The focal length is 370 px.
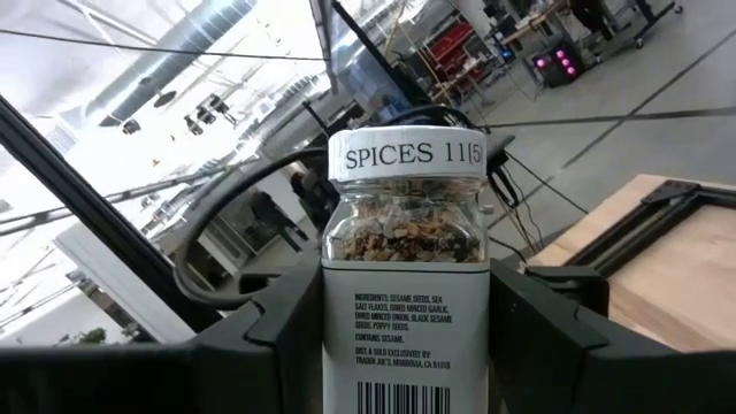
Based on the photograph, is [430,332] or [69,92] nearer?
[430,332]

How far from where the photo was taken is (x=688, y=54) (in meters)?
3.068

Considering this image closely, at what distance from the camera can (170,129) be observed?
392.5cm

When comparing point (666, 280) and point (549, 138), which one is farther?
point (549, 138)

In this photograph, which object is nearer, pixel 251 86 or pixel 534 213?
pixel 534 213

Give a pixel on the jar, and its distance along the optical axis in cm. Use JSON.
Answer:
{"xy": [405, 265], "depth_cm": 8.7}

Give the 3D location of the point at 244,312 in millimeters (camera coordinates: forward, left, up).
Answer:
(70, 23, -19)

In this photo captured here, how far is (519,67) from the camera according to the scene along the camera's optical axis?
5.192 m

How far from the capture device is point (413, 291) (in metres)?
0.086

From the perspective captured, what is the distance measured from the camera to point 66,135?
9.610 feet

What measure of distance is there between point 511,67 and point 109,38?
4.658 meters

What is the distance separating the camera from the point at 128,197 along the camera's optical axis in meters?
3.629

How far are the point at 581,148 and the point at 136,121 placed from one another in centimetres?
384.1

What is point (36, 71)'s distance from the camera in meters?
2.488

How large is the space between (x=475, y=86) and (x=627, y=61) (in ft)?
6.060

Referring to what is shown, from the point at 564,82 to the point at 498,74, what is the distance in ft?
2.987

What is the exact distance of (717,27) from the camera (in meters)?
3.126

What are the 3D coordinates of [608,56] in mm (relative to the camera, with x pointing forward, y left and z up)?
(4167, -2703, 1711)
